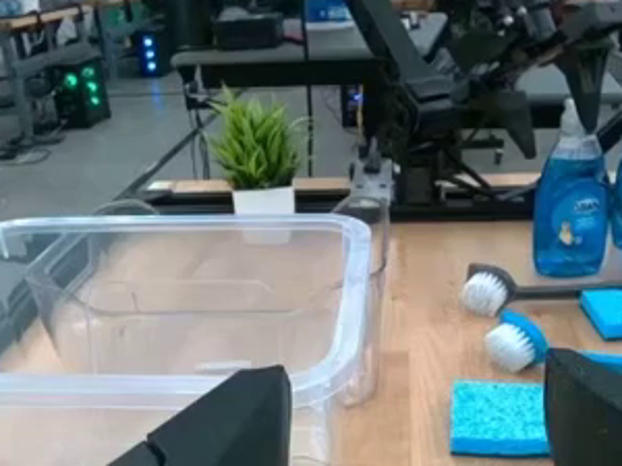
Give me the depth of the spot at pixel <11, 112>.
Roughly 5.035 metres.
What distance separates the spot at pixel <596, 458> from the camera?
The camera is 0.083 metres from the spot at pixel <596, 458>.
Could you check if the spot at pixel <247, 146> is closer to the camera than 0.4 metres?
No.
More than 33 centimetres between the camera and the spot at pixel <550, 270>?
Yes.
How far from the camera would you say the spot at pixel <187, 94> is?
Estimated at 1.312 metres.
